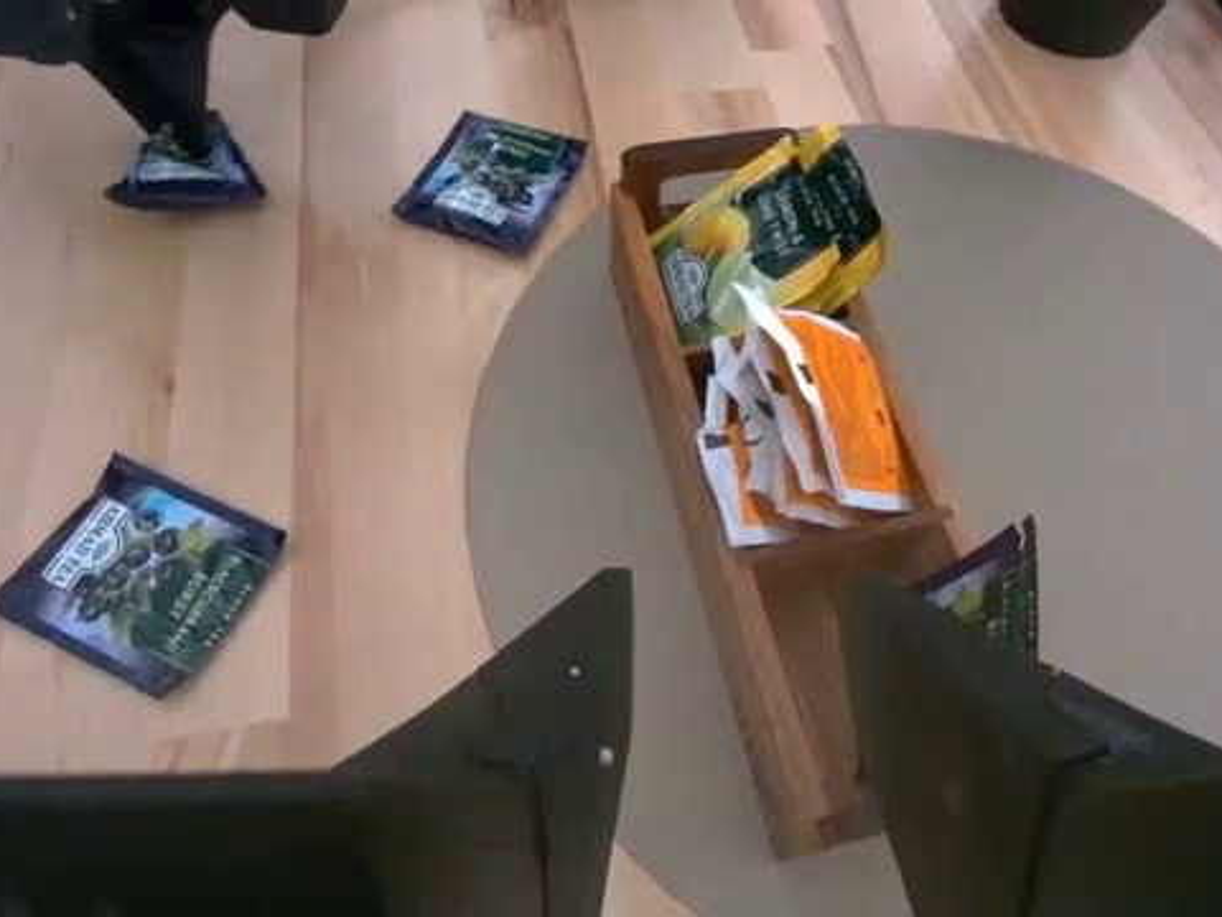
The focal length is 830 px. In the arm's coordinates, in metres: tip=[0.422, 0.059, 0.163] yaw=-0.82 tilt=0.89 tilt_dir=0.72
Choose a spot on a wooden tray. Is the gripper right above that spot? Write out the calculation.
Wooden tray: pixel (815, 811)
Where the gripper would land: (681, 800)
Gap right in the image ≈ 0.032 m
Gap up in the image ≈ -0.009 m
Image right, in the arm's axes = (cos(yaw), sin(yaw)) = (cos(-0.82), sin(-0.82)) = (0.682, -0.731)
Image up, in the arm's axes = (-sin(yaw), cos(yaw)) = (0.731, 0.682)
Move = gap right × image right + gap up × image up = 0.032 × (0.682, -0.731) + (-0.009) × (0.731, 0.682) = (0.015, -0.030) m
New position = tip + move = (0.422, 0.059) + (0.015, -0.030) = (0.437, 0.029) m
Length of the move = √(0.015² + (-0.030)²) = 0.034 m
Lined up (within 0.02 m)? 0.034 ≥ 0.02, so no
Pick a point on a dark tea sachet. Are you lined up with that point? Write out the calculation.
Dark tea sachet: pixel (986, 587)
Where the gripper would land: (681, 800)
Gap right in the image ≈ 0.077 m
Gap up in the image ≈ 0.043 m
Image right, in the arm's axes = (cos(yaw), sin(yaw)) = (cos(-0.82), sin(-0.82)) = (0.682, -0.731)
Image up, in the arm's axes = (-sin(yaw), cos(yaw)) = (0.731, 0.682)
Move = gap right × image right + gap up × image up = 0.077 × (0.682, -0.731) + 0.043 × (0.731, 0.682) = (0.084, -0.027) m
New position = tip + move = (0.422, 0.059) + (0.084, -0.027) = (0.506, 0.032) m
Length of the move = √(0.084² + (-0.027)²) = 0.088 m
Lined up (within 0.02 m)? 0.088 ≥ 0.02, so no
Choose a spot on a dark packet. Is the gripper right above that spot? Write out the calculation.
Dark packet: pixel (136, 584)
Where the gripper would land: (681, 800)
Gap right in the image ≈ -0.185 m
Gap up in the image ≈ 0.064 m
Image right, in the arm's axes = (cos(yaw), sin(yaw)) = (cos(-0.82), sin(-0.82)) = (0.682, -0.731)
Image up, in the arm's axes = (-sin(yaw), cos(yaw)) = (0.731, 0.682)
Move = gap right × image right + gap up × image up = -0.185 × (0.682, -0.731) + 0.064 × (0.731, 0.682) = (-0.079, 0.179) m
New position = tip + move = (0.422, 0.059) + (-0.079, 0.179) = (0.343, 0.238) m
Length of the move = √((-0.079)² + 0.179²) = 0.196 m
Lined up (within 0.02 m)? 0.196 ≥ 0.02, so no
